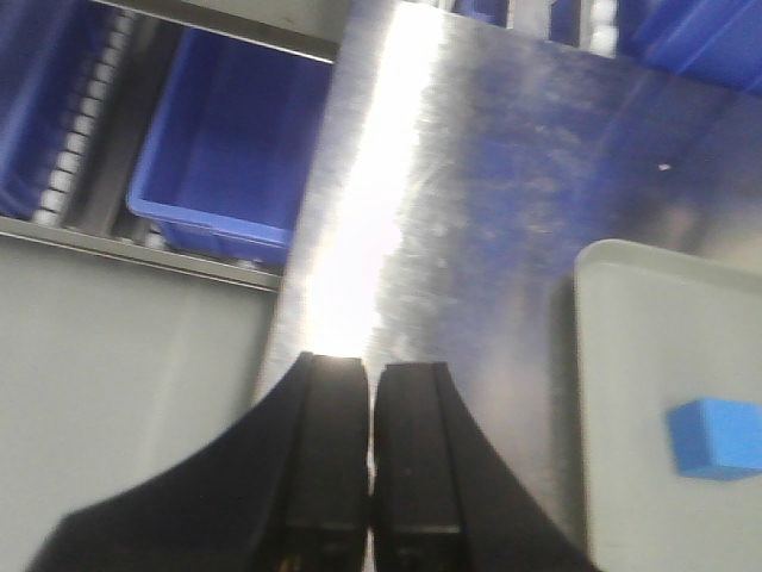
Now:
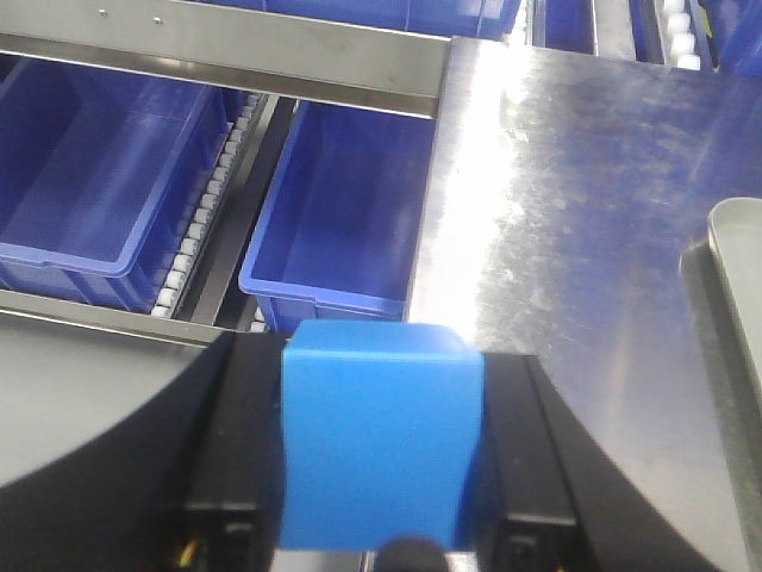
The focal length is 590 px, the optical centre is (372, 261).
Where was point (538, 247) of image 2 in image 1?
[410, 284]
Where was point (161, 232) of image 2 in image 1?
[38, 131]
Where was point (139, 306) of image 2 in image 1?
[19, 210]
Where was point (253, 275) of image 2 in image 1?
[143, 197]
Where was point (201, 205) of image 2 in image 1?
[89, 94]
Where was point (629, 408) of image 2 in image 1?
hidden
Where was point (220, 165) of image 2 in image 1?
[110, 45]
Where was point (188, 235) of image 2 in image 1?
[74, 129]
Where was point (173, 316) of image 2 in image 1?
[61, 222]
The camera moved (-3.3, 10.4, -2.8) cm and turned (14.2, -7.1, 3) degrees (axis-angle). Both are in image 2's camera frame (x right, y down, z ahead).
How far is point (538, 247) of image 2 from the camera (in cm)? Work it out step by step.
Match in image 1: (410, 284)
Lens distortion: small
Corrected for the turn = (410, 284) rotated by (-14.2, 7.1, -3) degrees = (493, 433)
Parallax in y = 433 - 247 = 186 px
Pixels from centre = 433 - 261 = 172 px
Depth = (focal length * move down - pixels from centre * move ahead) / parallax = (590 * 10.4 - 172 * (-2.8)) / 186 = (6136 - (-481.6)) / 186 = 6617.6 / 186 = 35.6 cm
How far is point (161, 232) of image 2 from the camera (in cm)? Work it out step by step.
Match in image 1: (38, 131)
Lens distortion: small
Corrected for the turn = (38, 131) rotated by (-14.2, 7.1, -3) degrees = (132, 297)
Parallax in y = 297 - 232 = 65 px
Pixels from centre = 297 - 261 = 36 px
Depth = (focal length * move down - pixels from centre * move ahead) / parallax = (590 * 10.4 - 36 * (-2.8)) / 65 = (6136 - (-100.8)) / 65 = 6236.8 / 65 = 96.0 cm
